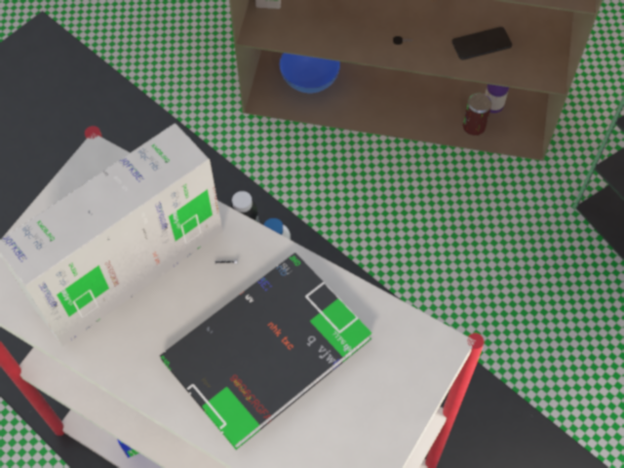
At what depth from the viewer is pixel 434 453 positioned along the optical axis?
138.1 cm

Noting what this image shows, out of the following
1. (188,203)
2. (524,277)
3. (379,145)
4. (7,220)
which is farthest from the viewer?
(379,145)

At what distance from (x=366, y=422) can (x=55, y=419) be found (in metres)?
0.62

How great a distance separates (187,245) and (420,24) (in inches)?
68.42

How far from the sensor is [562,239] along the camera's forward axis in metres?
2.70

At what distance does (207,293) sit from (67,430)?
0.54m

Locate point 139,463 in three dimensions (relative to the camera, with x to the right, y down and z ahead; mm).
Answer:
(-250, 334, 1455)

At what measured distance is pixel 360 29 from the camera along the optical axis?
264.4 cm

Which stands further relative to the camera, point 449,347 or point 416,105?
point 416,105

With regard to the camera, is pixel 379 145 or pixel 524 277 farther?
pixel 379 145

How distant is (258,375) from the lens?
1001 mm

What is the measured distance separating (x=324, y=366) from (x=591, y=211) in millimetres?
1894

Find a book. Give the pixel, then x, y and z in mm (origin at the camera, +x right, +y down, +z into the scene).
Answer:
[265,349], at (-47, 117, 1014)

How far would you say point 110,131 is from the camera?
1.74 m

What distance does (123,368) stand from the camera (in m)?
1.02

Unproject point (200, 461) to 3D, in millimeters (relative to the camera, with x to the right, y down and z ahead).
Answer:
(-136, 277, 1216)

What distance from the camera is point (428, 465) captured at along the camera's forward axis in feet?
4.72

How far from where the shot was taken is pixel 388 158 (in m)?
2.83
